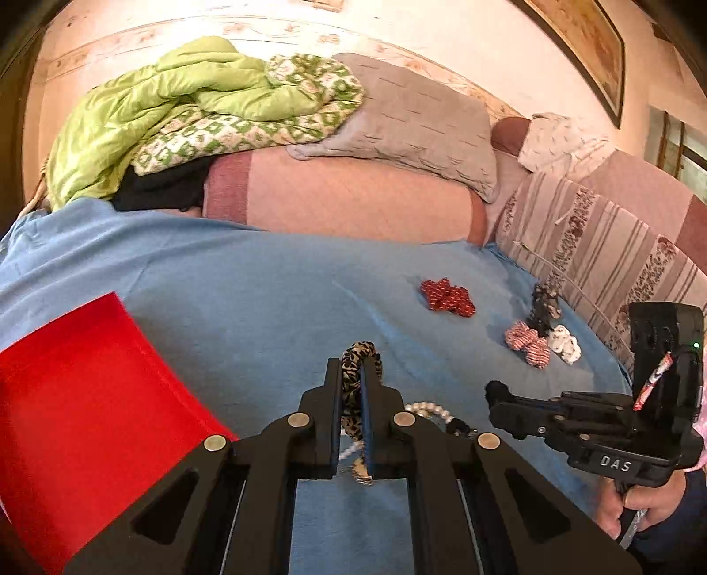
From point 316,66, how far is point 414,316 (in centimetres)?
60.5

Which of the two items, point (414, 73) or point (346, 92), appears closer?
point (346, 92)

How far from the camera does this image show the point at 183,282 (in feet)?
1.09

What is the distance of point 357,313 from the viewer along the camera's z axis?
380mm

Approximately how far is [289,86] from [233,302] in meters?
0.48

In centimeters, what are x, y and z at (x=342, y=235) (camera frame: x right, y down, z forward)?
(-2.2, -14.4, 63.8)

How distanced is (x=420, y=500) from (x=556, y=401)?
16.9cm

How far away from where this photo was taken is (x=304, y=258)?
0.48 meters

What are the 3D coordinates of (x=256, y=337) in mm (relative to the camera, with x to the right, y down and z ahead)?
(-108, 48, 294)

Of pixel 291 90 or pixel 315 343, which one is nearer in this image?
pixel 315 343

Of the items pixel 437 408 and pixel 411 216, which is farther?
pixel 411 216

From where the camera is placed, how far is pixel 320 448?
0.238 feet

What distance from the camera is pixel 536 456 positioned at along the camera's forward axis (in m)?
0.22

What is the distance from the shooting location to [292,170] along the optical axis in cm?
54.7

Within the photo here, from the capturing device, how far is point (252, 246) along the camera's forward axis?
0.47 metres

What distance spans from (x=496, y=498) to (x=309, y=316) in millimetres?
321

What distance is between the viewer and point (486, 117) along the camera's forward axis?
0.73 m

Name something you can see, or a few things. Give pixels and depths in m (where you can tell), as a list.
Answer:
- leopard-print scrunchie (354, 381)
- striped cushion (597, 248)
- green quilt (155, 115): 0.393 m
- white scrunchie (565, 343): 0.389 m
